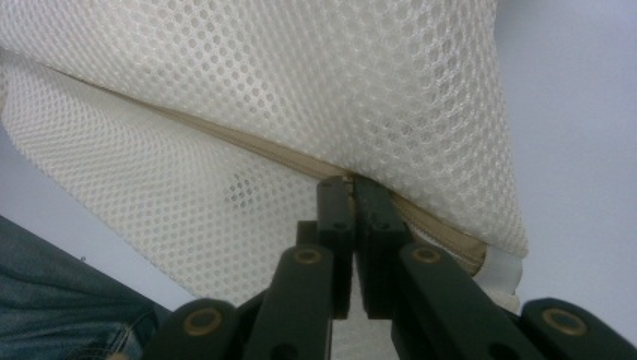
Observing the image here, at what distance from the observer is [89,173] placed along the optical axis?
0.163 m

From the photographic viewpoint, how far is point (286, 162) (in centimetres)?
12.1

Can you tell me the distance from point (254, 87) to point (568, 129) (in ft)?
0.536

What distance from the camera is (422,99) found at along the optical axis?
0.082m

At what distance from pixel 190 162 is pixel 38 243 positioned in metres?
0.227

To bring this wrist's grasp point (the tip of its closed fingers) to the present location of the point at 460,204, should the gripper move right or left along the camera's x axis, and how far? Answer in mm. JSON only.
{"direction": "right", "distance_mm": 28}

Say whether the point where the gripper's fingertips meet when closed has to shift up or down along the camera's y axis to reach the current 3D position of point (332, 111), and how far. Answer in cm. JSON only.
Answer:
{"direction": "up", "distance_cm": 2.6}

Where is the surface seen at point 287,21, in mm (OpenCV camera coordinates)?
(-8, -43, 89)

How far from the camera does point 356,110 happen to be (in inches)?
3.51

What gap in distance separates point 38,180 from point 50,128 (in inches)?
2.62

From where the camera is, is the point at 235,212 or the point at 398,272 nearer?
the point at 398,272

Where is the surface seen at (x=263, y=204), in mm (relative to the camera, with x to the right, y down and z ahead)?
(-22, 10, 132)

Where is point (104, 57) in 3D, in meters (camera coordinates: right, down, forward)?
(-0.085, -0.048, 0.128)

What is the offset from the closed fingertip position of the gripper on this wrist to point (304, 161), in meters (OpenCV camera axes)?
(-0.014, -0.013, 0.002)

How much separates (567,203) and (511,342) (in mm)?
157

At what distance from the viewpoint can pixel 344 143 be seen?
0.096 meters

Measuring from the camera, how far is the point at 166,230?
142 millimetres

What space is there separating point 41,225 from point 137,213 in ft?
0.398

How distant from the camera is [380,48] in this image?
0.081 m

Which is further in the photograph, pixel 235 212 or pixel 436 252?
pixel 235 212

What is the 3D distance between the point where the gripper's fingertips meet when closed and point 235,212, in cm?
5.1

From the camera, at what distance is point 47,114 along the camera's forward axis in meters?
0.172

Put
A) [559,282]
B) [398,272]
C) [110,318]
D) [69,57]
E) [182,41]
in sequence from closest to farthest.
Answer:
1. [398,272]
2. [182,41]
3. [69,57]
4. [559,282]
5. [110,318]

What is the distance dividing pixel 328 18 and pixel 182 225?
0.104m

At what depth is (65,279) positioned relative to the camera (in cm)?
28.3

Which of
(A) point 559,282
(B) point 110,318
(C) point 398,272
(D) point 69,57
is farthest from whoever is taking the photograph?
(B) point 110,318

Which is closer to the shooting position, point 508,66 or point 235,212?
point 235,212
